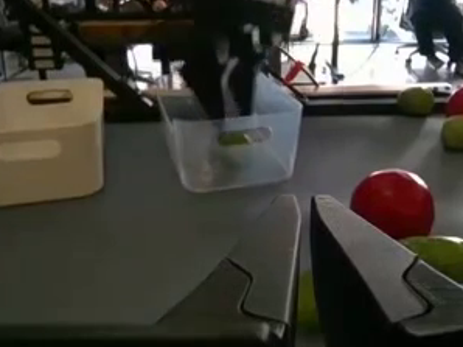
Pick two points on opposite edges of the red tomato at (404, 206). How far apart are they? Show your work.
True size ≈ 6.8 cm
Opposite edges: (364, 179), (433, 226)
Apparent size = √((433 - 364)² + (226 - 179)²) = 83 px
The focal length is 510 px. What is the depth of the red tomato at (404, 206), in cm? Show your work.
Distance = focal length · true size / apparent size = 510 · 6.8 / 83 = 41.8 cm
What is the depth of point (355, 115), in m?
0.782
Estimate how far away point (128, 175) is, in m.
0.580
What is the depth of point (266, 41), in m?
0.526
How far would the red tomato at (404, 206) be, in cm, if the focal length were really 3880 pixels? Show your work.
Distance = focal length · true size / apparent size = 3880 · 6.8 / 83 = 317.9 cm
